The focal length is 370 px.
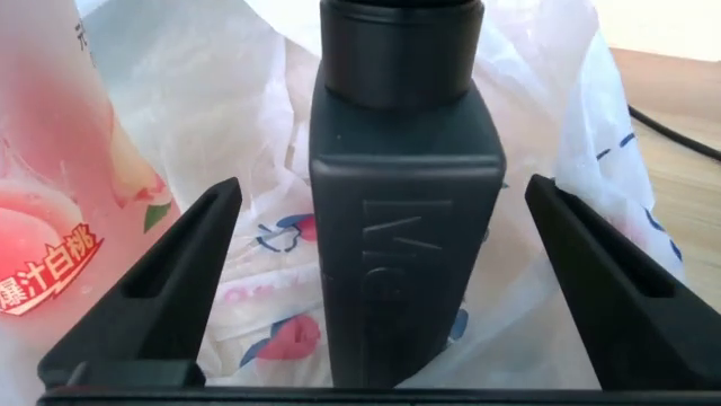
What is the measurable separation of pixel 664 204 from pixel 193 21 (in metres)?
0.28

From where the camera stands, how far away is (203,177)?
0.655 feet

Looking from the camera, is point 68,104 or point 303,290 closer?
point 68,104

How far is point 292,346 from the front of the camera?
0.14 metres

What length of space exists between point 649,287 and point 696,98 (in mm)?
328

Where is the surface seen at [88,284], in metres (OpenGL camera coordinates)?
(-0.081, -0.025, -0.111)

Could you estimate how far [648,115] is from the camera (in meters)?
0.28

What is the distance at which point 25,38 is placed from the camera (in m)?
0.08

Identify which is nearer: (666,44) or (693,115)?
(693,115)

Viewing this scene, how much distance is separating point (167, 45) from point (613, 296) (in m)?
0.23

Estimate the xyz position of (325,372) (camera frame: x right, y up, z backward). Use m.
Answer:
(-0.012, -0.063, -0.136)

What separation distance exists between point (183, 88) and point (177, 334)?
176 millimetres

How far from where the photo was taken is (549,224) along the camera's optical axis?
4.29 inches

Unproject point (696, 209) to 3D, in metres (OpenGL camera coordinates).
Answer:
(0.191, -0.003, -0.204)

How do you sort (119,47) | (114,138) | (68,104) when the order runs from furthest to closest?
(119,47), (114,138), (68,104)

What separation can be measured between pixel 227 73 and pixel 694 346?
0.24 metres

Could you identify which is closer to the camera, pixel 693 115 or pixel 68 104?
pixel 68 104

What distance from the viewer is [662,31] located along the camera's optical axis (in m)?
0.35

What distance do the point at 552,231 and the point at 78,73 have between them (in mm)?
137

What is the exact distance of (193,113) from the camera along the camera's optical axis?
0.22m

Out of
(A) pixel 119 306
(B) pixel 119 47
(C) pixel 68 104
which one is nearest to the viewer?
(A) pixel 119 306

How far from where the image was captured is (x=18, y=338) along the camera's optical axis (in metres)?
0.11

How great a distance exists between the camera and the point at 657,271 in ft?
0.26
